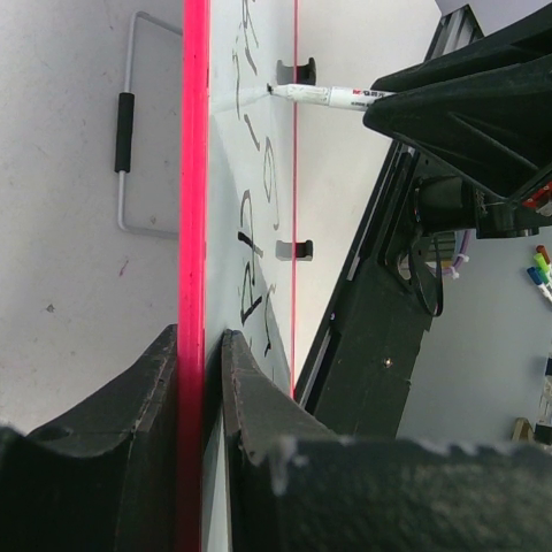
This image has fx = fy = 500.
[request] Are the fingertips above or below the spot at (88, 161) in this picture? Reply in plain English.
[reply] The fingertips appear below the spot at (88, 161) in the picture.
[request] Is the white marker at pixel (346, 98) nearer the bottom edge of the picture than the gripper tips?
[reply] No.
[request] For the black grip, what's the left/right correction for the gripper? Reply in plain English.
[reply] My estimate is 6.1 cm left.
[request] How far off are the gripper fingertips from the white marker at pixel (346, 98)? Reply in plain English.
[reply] About 15.2 cm from the white marker at pixel (346, 98).
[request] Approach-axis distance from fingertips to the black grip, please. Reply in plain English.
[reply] 22.7 cm along the approach axis.
